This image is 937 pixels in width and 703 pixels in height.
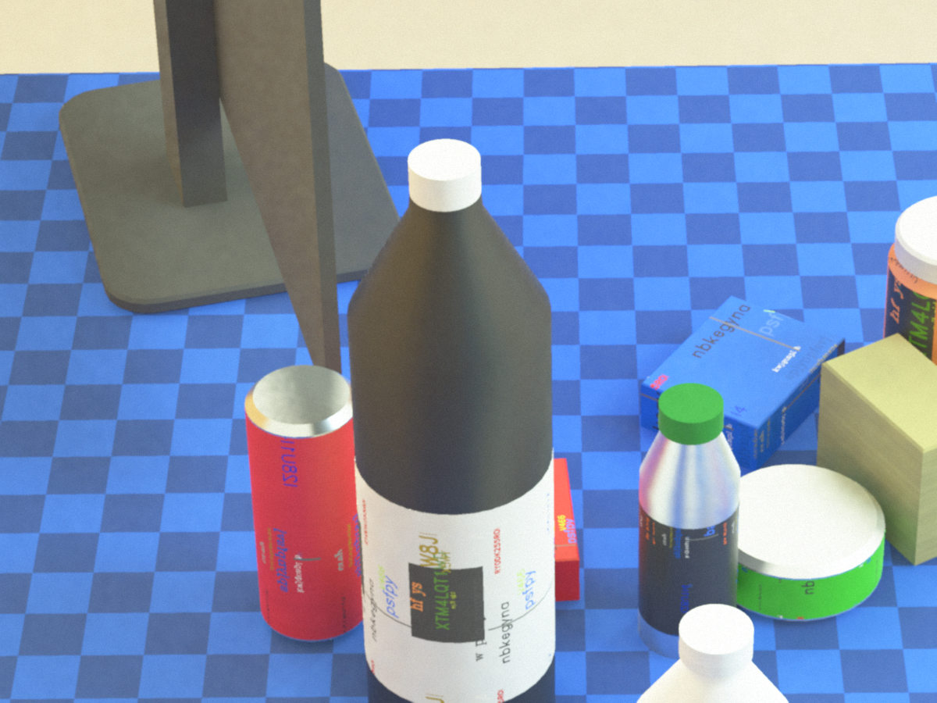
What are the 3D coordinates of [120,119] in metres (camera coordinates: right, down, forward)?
(-0.203, -0.135, 2.007)

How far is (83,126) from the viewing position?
6.572 ft

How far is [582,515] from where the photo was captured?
68.08 inches

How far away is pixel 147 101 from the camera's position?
202.3cm

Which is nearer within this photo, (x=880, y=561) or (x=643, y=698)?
(x=643, y=698)

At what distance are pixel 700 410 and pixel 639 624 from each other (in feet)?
0.442

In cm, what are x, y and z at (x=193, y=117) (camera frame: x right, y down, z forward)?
(-15.2, -12.9, 190.0)

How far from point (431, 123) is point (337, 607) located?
452 mm

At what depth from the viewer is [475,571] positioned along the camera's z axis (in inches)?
59.50

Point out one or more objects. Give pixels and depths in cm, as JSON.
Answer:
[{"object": "monitor", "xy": [195, 182], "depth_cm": 192.6}, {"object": "bottle", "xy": [454, 451], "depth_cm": 146.9}]

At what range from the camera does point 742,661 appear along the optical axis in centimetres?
139.3

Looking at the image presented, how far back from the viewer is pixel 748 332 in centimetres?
179.8

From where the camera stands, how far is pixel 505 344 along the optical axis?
144.9cm

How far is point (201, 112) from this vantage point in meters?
1.899

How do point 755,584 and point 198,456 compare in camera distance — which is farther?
point 198,456

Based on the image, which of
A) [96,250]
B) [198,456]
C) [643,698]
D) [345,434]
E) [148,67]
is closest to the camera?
[643,698]

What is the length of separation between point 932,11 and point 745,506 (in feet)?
6.757

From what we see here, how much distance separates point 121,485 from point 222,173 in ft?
0.796
